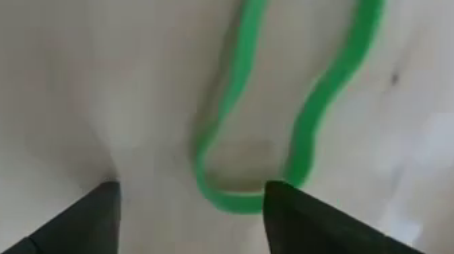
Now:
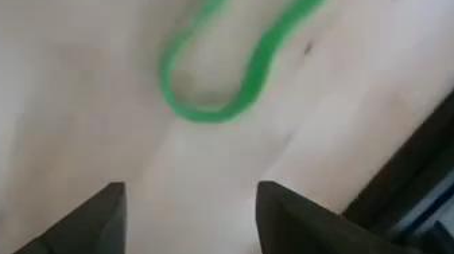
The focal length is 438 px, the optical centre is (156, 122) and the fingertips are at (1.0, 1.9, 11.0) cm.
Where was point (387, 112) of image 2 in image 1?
out of view
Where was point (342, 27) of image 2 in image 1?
[430, 43]
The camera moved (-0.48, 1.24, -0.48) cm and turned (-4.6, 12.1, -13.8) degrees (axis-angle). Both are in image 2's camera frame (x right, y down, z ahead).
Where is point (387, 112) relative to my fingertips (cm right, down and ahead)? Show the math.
Same point in image 1: out of view, so can't triangulate
Depth ≈ 15.0 cm
Right of the camera = (x - centre x) · depth / focal length = (387 - 156) · 15.0 / 438 = 7.9 cm
Down from the camera = (y - centre y) · depth / focal length = (112 - 122) · 15.0 / 438 = -0.3 cm
Offset = (right, down, depth) - fingertips = (7.9, -0.3, 15.0) - (1.0, 1.9, 11.0) = (6.9, -2.2, 4.0) cm
Between the fingers? no
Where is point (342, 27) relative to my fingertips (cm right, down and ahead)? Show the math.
Same point in image 1: (430, 43)
Lens distortion: small
Corrected for the turn = (430, 43) rotated by (4.6, -12.1, 13.8) degrees = (331, 68)
Disparity in y = 68 - 27 = 41 px
Pixels from centre = 68 - 122 = -54 px
Depth = (focal length · move down - pixels from centre · move ahead) / disparity = (438 · 1.24 - (-54) · (-0.48)) / 41 = (543.12 - 25.92) / 41 = 517.2 / 41 = 12.6 cm
Right of the camera = (x - centre x) · depth / focal length = (342 - 156) · 12.6 / 438 = 5.4 cm
Down from the camera = (y - centre y) · depth / focal length = (27 - 122) · 12.6 / 438 = -2.7 cm
Offset = (right, down, depth) - fingertips = (5.4, -2.7, 12.6) - (1.0, 1.9, 11.0) = (4.4, -4.6, 1.6) cm
Between the fingers? no
